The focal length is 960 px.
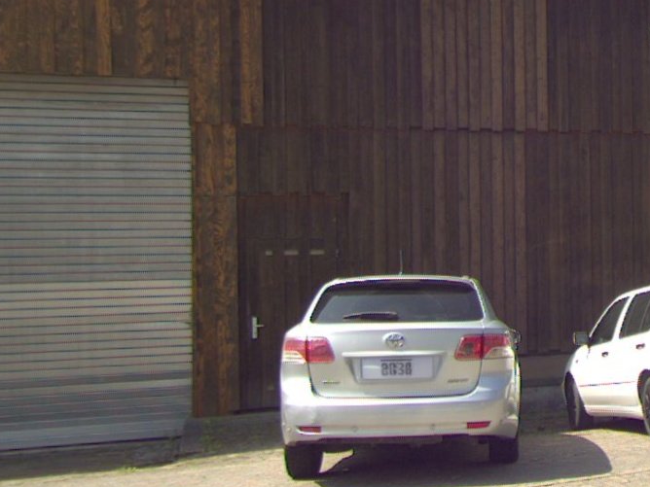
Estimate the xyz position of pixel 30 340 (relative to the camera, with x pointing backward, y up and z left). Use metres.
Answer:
(-12.47, -1.10, 3.35)

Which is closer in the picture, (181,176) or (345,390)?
(345,390)

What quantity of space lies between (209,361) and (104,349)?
4.06 ft

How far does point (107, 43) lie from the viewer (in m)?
12.2

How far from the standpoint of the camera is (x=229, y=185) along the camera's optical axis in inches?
490

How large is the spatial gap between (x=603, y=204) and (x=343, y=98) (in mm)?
3857

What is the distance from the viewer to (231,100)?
40.4 ft

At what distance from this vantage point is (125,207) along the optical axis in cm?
1257

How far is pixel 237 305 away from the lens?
1254cm

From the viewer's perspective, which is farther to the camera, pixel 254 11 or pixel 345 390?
pixel 254 11

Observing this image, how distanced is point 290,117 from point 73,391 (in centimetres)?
408

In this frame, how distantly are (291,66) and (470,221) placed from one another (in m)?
2.97

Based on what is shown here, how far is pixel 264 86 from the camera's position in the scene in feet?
40.6

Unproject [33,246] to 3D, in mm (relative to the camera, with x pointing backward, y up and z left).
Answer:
(-12487, -33, 3325)

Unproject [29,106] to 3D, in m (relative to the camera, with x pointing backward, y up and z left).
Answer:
(-12.46, 1.57, 3.36)

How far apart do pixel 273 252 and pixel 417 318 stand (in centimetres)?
605

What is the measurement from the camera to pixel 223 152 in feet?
40.6

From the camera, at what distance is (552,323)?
12868 millimetres

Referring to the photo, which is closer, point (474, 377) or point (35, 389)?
point (474, 377)

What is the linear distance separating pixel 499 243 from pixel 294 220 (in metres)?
2.72

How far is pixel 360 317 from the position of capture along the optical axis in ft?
22.0
